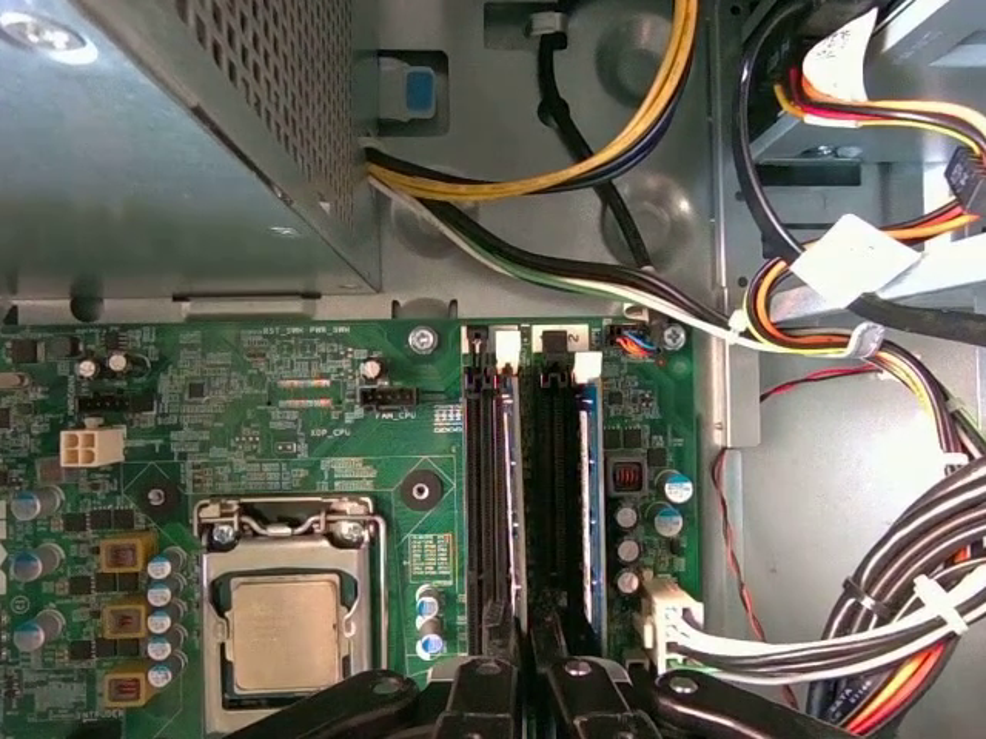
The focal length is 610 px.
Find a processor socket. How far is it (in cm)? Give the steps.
Pixel: (285, 624)
Edge pixels: (285, 576), (285, 696)
Size in the image = 696 - 576 = 120 px
True size ≈ 3.4 cm
Distance = focal length * true size / size in the image = 610 * 3.4 / 120 = 17.3 cm
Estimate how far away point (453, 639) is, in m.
0.175
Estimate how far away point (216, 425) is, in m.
0.174
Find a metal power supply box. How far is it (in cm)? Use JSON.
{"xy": [171, 139], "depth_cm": 6.7}
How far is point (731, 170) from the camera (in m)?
0.185
